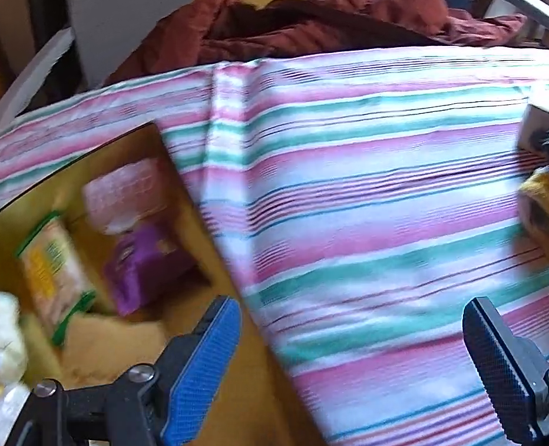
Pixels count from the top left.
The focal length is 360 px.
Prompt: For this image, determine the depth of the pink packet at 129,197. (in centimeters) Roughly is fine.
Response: Approx. 25 cm

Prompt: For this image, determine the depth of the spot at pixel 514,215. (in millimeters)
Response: Approx. 231 mm

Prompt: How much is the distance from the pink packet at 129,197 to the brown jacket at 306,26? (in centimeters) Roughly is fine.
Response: Approx. 37 cm

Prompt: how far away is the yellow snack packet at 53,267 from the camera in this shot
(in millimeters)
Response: Approx. 240 mm

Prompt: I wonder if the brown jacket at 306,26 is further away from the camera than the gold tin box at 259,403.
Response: Yes

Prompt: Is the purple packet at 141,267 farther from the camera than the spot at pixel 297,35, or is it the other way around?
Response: The spot at pixel 297,35

